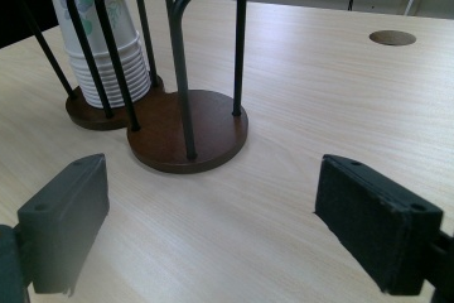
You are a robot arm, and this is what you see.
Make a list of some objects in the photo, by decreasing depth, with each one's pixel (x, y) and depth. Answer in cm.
white paper cup: [121, 24], 23.6 cm
brown wooden cup holder: [186, 130], 18.9 cm

